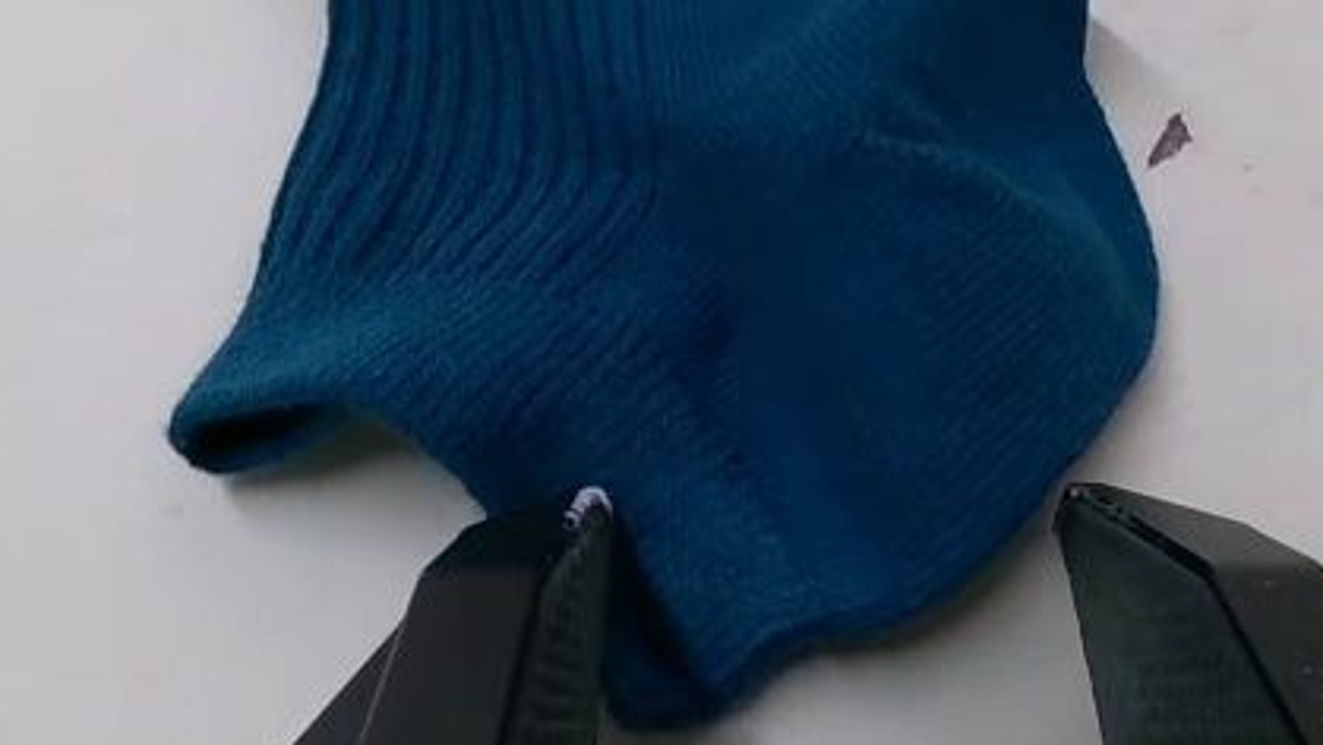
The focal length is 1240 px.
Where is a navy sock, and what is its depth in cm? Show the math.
Pixel: (708, 197)
Edges: (311, 112), (1150, 246)
Span in pixels = √((1150 - 311)² + (246 - 112)²) = 850 px
True span ≈ 8.1 cm
Distance = focal length × true span / span in pixels = 1240 × 8.1 / 850 = 11.8 cm
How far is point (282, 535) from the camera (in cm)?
10.7
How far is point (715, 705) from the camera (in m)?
0.096
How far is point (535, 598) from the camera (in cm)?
7.5
